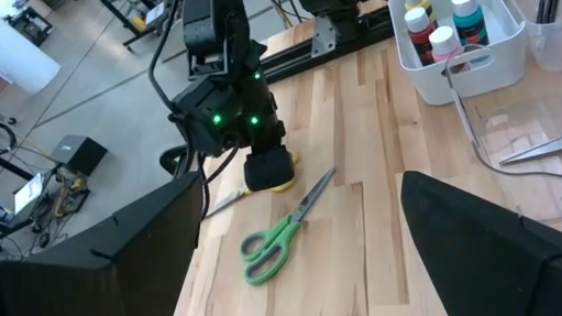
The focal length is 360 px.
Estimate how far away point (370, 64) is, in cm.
61.5
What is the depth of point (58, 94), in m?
5.129
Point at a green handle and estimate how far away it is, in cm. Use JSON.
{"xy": [264, 267], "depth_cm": 47.4}
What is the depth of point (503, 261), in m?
0.067
